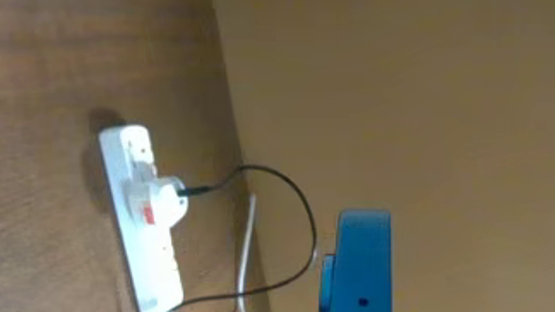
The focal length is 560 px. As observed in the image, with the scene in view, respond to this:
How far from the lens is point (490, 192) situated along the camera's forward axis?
85.3 cm

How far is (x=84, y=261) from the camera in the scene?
0.54 meters

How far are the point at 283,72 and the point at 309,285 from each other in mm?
377

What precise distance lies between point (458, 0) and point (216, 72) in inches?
15.43

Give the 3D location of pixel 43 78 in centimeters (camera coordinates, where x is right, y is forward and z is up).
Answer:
(-20.0, 52.7, 6.6)

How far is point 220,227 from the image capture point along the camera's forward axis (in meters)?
0.85

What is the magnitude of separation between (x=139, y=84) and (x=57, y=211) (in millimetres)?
219

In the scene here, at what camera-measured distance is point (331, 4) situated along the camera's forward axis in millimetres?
894

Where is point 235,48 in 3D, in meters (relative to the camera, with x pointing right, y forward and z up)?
(-0.064, 0.962, 0.175)

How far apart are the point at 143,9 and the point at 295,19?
0.28 m

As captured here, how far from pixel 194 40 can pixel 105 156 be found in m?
0.33

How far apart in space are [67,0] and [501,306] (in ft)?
2.48

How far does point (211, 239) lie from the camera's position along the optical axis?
81.2 centimetres

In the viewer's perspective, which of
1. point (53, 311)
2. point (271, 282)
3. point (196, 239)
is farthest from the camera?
point (271, 282)

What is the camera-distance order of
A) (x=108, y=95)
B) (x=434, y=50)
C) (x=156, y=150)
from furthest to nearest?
(x=434, y=50) > (x=156, y=150) > (x=108, y=95)

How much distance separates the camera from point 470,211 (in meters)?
0.87

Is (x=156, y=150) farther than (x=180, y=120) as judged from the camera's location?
No

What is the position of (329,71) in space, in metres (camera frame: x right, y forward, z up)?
(0.087, 0.912, 0.135)

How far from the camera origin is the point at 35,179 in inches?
19.40

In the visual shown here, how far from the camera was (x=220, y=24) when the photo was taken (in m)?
0.96

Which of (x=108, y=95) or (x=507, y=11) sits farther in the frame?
(x=507, y=11)

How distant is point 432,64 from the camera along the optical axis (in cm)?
85.3

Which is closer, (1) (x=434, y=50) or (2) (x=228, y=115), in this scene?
(1) (x=434, y=50)
